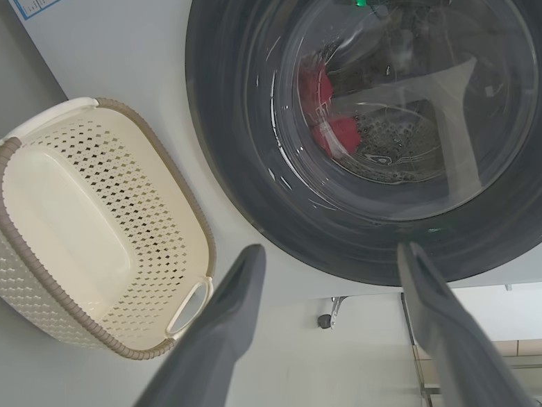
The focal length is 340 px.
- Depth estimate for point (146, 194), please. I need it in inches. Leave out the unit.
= 19.2
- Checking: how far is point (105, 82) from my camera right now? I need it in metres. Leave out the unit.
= 0.426
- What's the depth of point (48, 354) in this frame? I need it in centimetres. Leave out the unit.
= 45.4
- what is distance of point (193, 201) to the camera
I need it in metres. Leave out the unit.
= 0.490
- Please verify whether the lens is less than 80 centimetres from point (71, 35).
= yes
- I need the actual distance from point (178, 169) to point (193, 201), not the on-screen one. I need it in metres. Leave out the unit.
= 0.050
